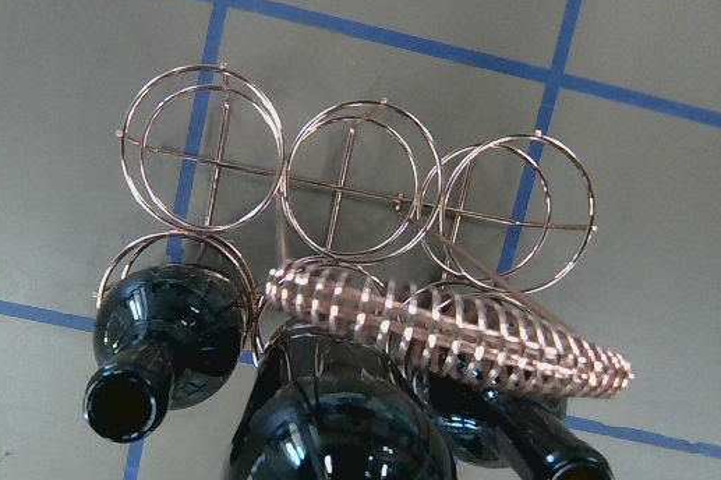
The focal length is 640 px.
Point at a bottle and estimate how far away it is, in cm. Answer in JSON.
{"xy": [168, 334], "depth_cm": 27.4}
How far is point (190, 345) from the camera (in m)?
0.283
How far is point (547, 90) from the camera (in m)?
0.451
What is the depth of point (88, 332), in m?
0.469
